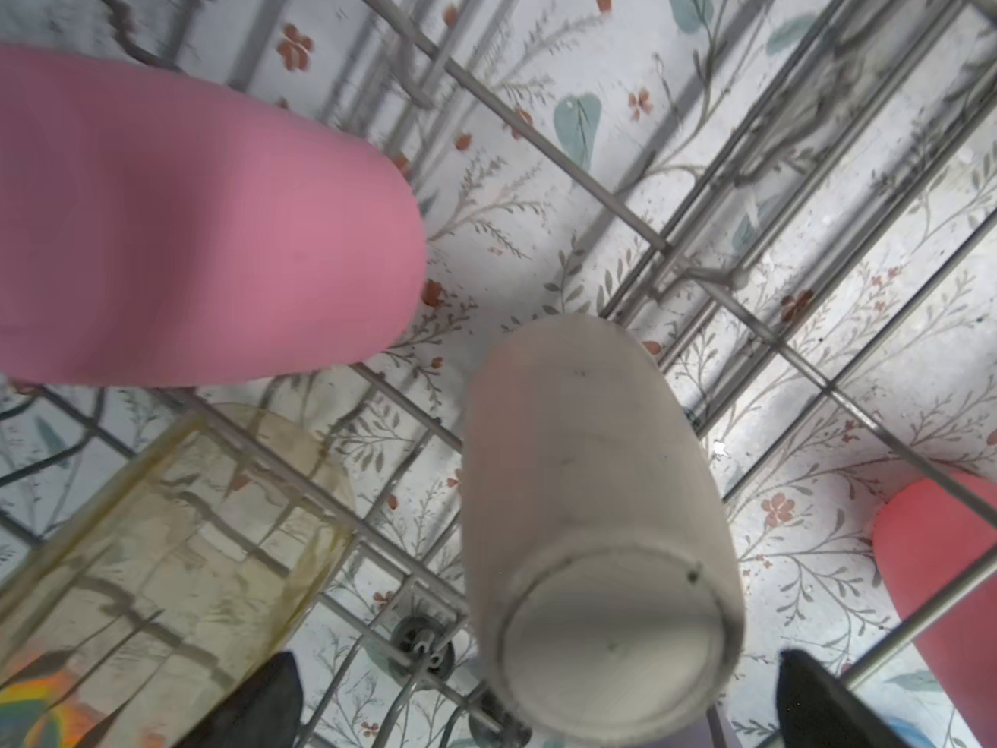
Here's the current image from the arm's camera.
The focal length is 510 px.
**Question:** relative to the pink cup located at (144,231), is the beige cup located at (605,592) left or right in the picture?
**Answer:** right

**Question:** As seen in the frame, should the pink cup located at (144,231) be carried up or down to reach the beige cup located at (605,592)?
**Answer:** down

